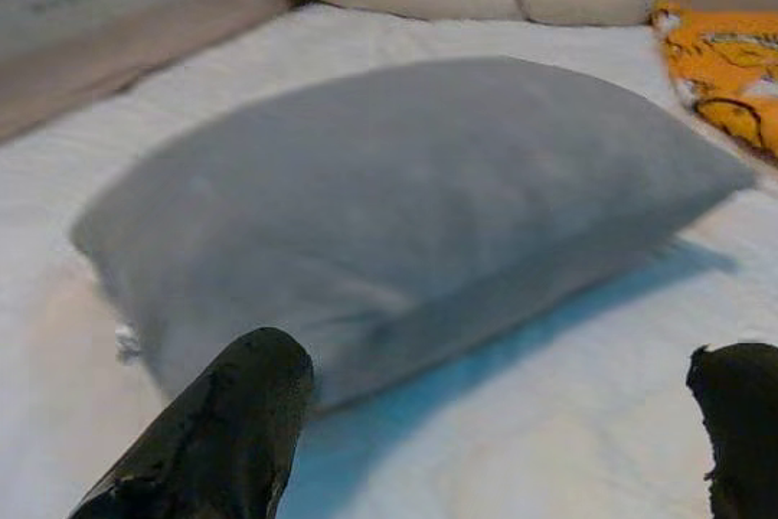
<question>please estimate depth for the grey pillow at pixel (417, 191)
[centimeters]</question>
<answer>About 28.2 centimeters from the camera.</answer>
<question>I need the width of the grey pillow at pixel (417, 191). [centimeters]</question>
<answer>About 18.6 centimeters, judging by the image.</answer>
